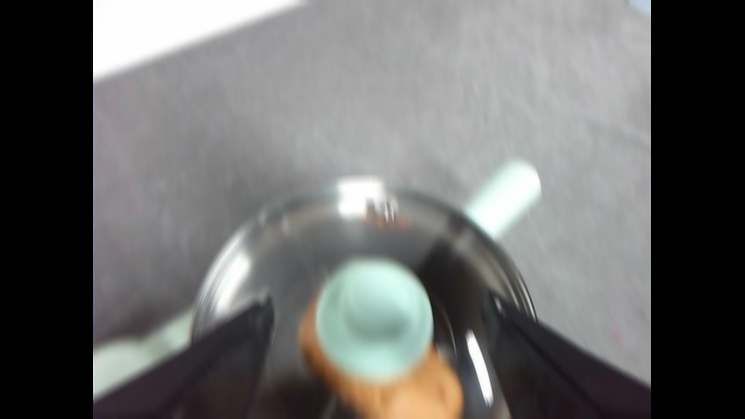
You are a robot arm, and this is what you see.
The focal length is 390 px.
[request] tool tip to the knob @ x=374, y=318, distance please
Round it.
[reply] Approx. 0.02m.
